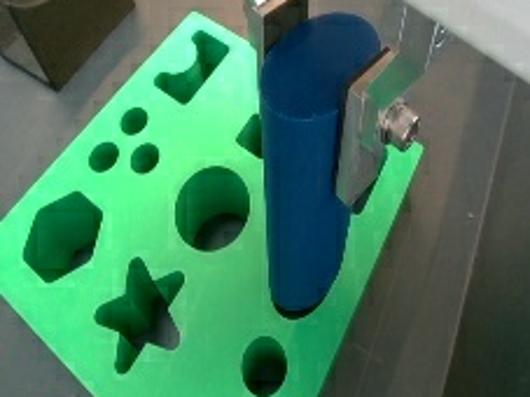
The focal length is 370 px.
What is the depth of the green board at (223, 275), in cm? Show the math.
Physical span ≈ 22.9 cm
Edge pixels: (50, 169), (338, 346)
Span in the image = √((338 − 50)² + (346 − 169)²) = 338 px
Depth = focal length × physical span / span in the image = 370 × 22.9 / 338 = 25.1 cm
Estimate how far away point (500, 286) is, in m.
0.25
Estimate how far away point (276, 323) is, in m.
0.22
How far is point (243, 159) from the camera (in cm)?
27.2
